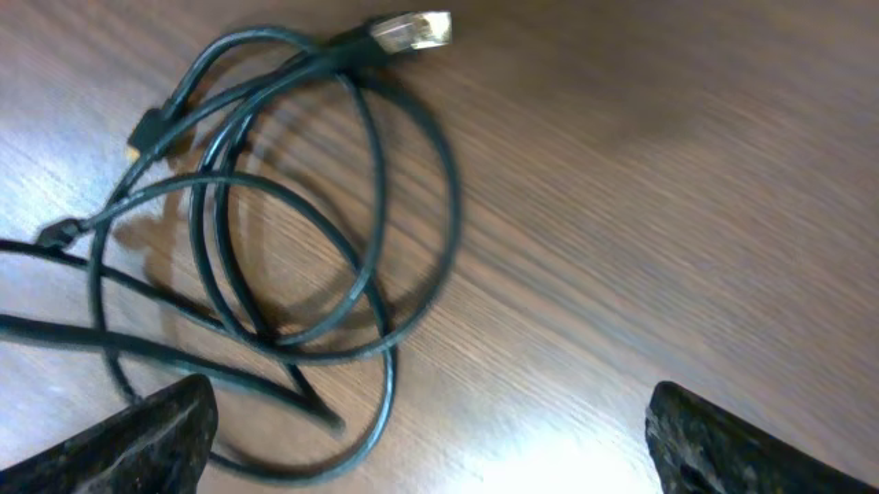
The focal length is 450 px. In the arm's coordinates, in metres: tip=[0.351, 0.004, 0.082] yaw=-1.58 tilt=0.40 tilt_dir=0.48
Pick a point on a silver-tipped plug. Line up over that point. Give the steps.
Silver-tipped plug: at (419, 29)
Going straight down, the gripper lands at: (481, 312)
Error right in the picture ≈ -0.024 m
Error up in the picture ≈ 0.113 m
Picture right, in the arm's axes = (cos(yaw), sin(yaw)) = (cos(-1.58), sin(-1.58)) = (-0.009, -1.000)
Picture up, in the arm's axes = (-sin(yaw), cos(yaw)) = (1.000, -0.009)
Move = error right × picture right + error up × picture up = -0.024 × (-0.009, -1.000) + 0.113 × (1.000, -0.009) = (0.113, 0.023) m
Goal = tip + move = (0.351, 0.004) + (0.113, 0.023) = (0.464, 0.027) m
Distance to move = √(0.113² + 0.023²) = 0.115 m
Lined up to begin with (within 0.02 m)? 0.115 ≥ 0.02, so no
